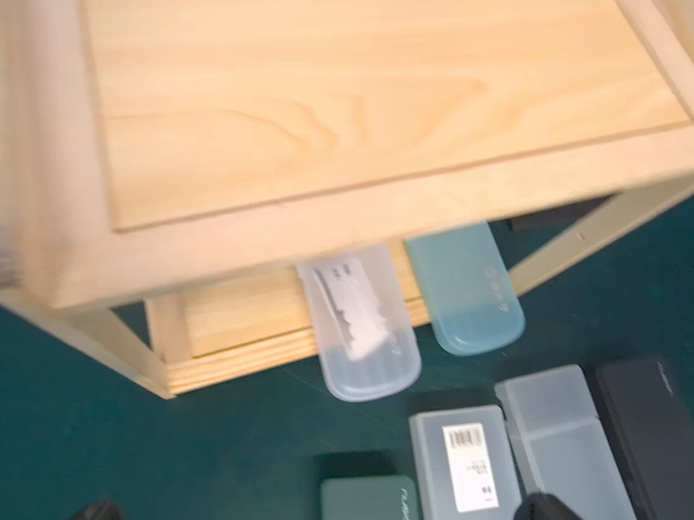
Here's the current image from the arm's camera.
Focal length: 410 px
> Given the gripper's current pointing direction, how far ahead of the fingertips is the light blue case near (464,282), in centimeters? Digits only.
22.6
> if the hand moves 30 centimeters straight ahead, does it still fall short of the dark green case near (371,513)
no
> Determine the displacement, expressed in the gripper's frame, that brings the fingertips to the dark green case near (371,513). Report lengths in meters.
0.030 to the right, 0.191 down, 0.118 forward
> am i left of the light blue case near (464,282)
yes
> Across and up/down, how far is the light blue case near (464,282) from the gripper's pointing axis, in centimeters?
11.1 to the right, 7.8 down
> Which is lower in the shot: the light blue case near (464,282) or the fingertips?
the fingertips
